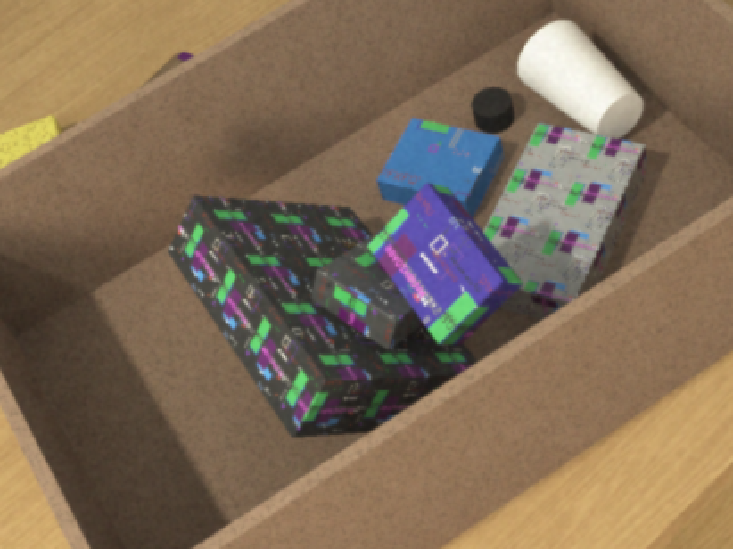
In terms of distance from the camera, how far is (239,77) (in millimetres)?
1123

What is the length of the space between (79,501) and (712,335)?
469 millimetres

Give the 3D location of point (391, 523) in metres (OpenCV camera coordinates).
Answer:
(0.017, 0.169, 0.923)

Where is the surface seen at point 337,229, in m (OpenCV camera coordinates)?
(-0.023, -0.037, 1.093)

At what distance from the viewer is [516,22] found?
4.117 feet

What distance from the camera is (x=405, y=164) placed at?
3.821 feet

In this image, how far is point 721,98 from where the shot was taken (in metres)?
1.07

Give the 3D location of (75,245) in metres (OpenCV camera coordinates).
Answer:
(-0.247, -0.025, 1.150)

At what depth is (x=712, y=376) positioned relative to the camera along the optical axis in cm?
101.7

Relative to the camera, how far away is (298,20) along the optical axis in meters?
1.12

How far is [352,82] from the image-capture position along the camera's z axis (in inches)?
47.05

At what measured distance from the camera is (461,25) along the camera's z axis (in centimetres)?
122.0

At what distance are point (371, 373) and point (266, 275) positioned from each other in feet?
0.36

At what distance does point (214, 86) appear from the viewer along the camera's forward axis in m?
1.11
